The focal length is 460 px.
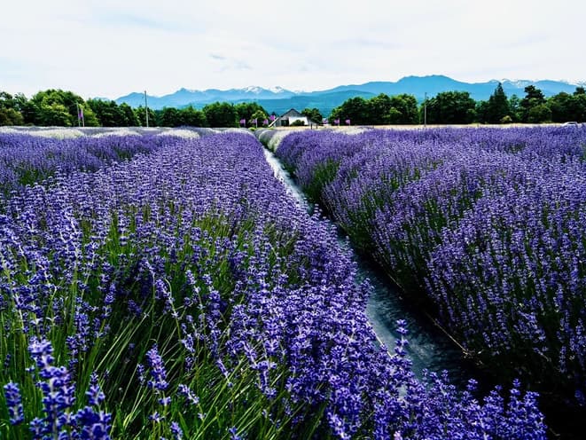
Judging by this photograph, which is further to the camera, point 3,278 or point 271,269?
point 271,269

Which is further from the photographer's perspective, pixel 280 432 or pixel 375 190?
pixel 375 190

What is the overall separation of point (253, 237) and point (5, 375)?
1.73 m

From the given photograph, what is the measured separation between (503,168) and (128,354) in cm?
349

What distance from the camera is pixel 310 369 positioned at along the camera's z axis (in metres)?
1.45

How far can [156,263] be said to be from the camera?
2.16m

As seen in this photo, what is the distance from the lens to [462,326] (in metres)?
2.84

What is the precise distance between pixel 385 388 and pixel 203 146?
7.44 m

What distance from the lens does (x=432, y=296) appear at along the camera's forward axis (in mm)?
3179

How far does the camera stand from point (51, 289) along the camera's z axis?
1.69 m

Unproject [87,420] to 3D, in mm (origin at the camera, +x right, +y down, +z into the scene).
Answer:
(-339, 331, 750)

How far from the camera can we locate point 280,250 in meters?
3.11

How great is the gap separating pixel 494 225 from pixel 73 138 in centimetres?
939

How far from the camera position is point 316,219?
3.52 meters

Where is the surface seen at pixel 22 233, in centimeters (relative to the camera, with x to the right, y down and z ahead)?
(-157, 8, 264)

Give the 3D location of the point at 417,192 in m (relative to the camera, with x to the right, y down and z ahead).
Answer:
(1.11, -0.24, 4.10)

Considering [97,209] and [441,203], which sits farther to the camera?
[441,203]

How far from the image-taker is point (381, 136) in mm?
11174

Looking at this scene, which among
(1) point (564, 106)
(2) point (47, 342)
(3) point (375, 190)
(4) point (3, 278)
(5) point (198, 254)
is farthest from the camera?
(1) point (564, 106)

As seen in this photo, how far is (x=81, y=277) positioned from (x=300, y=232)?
158cm

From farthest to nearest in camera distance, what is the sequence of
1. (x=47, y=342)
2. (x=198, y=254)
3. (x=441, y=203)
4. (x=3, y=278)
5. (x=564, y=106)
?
(x=564, y=106), (x=441, y=203), (x=198, y=254), (x=3, y=278), (x=47, y=342)

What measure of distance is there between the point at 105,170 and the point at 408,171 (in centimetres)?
386

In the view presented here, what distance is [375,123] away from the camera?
7582 centimetres
